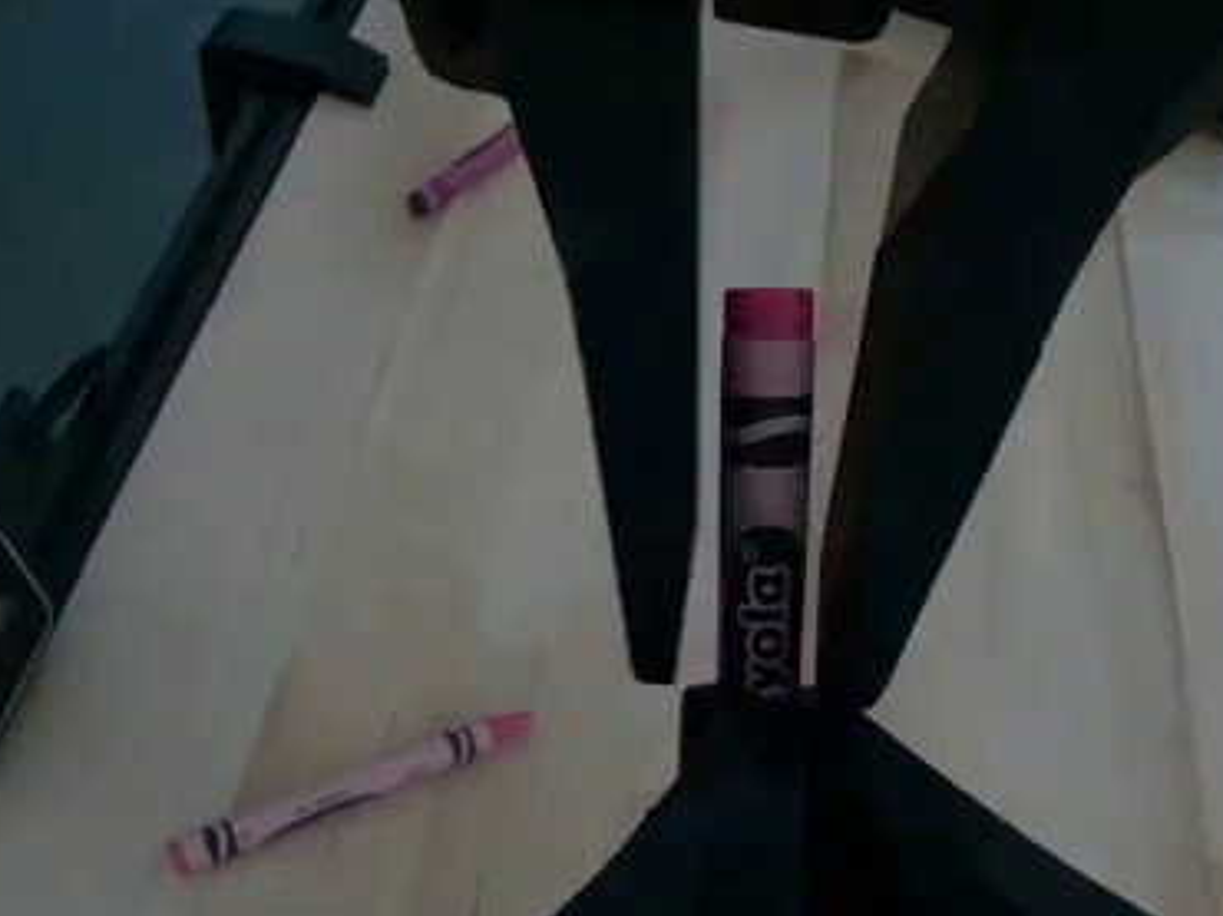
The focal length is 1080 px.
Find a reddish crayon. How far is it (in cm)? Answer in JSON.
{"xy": [765, 494], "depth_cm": 10.1}
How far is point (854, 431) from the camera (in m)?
0.107
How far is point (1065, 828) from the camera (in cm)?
32.0
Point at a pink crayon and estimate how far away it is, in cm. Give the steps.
Position in the image: (229, 838)
Edges: (171, 862), (529, 716)
Apparent size = sqrt((529 - 171)^2 + (862 - 716)^2) = 387 px
Actual size: about 9.2 cm
Distance = focal length * actual size / apparent size = 1080 * 9.2 / 387 = 25.7 cm
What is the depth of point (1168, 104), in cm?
9.0
